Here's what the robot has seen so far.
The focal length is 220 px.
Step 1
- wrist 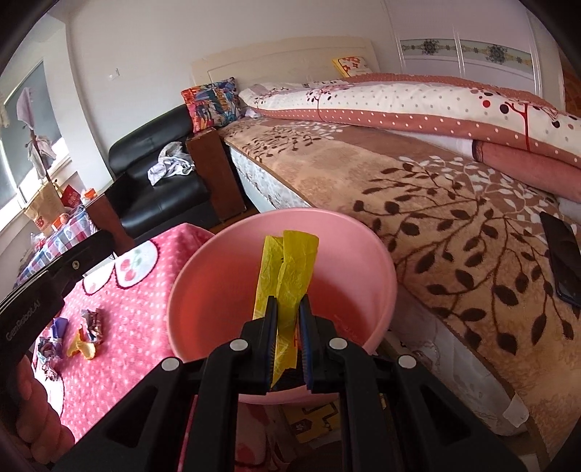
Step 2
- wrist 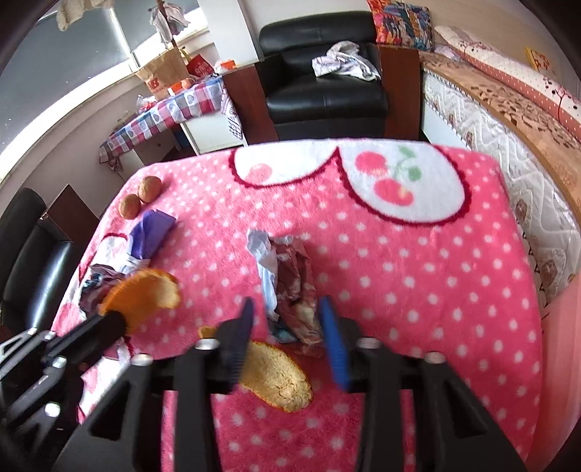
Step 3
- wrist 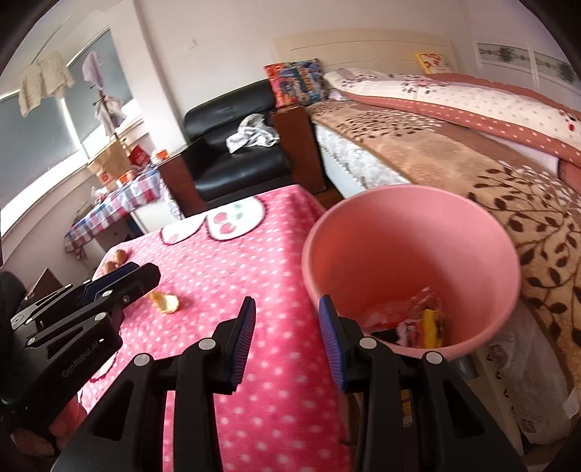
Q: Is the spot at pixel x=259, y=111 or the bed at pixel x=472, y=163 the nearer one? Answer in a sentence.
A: The closer one is the bed at pixel x=472, y=163.
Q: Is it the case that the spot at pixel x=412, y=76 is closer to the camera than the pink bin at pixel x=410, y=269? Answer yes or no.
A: no
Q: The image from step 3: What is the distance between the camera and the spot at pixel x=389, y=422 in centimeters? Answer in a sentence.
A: The depth is 4.1 cm.
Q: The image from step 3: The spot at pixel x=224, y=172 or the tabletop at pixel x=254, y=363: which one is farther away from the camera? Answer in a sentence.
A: It would be the spot at pixel x=224, y=172.
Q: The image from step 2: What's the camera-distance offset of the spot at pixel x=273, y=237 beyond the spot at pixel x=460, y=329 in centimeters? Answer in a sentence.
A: The spot at pixel x=273, y=237 sits 6.8 cm further back.
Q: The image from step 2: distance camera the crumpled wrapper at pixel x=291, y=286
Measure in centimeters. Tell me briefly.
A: Depth: 12.1 cm.
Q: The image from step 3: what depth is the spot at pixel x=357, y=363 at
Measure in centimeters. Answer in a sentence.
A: The spot at pixel x=357, y=363 sits about 7.2 cm away.
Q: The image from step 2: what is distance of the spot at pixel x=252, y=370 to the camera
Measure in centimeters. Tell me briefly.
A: 10.6 cm.
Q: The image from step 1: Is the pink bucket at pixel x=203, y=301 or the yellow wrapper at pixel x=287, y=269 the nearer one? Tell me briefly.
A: Looks like the yellow wrapper.
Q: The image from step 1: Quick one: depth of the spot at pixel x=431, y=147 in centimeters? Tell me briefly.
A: 34.6 cm, roughly.
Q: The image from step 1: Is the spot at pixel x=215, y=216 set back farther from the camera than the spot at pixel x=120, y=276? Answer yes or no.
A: yes
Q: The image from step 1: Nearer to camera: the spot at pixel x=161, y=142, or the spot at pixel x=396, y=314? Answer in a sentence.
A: The spot at pixel x=396, y=314 is nearer the lens.
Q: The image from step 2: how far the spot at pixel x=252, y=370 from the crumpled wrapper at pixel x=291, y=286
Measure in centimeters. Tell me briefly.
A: Roughly 5.1 cm.
